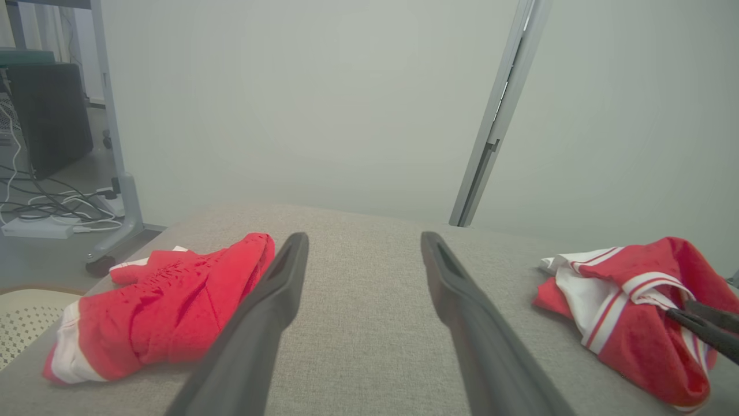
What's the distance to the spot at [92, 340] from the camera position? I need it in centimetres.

Estimated at 17.9 cm.

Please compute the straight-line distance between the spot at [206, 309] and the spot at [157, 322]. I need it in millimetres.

Just about 30 mm.

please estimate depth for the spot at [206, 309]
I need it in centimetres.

It's roughly 20.1 cm from the lens.

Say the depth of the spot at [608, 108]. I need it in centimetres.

Estimated at 70.4 cm.

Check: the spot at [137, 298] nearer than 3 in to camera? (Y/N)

N

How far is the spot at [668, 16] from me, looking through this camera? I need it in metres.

It's 0.606 m away.

